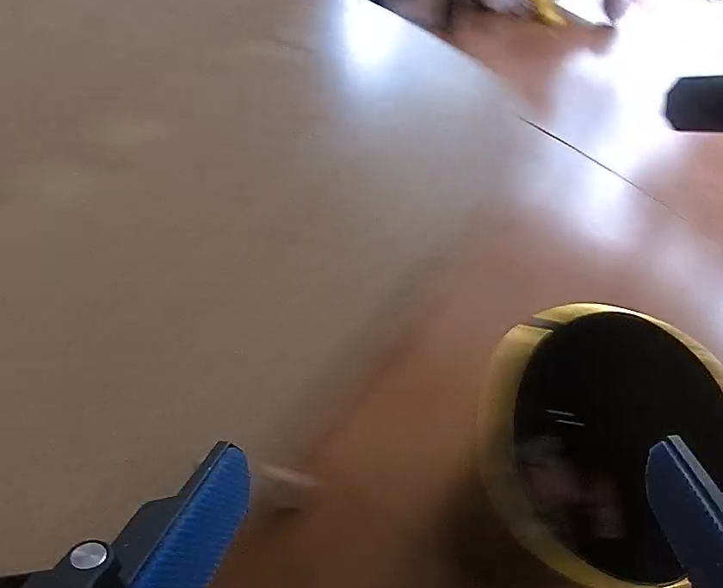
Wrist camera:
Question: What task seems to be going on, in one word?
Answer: Cleaning

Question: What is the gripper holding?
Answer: The gripper is not holding anything.

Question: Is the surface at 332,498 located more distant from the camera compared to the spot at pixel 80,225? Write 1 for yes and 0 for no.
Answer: 1

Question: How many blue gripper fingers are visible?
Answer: Two fingers

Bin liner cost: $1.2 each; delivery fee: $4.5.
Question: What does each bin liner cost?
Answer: Each bin liner costs $1.2.

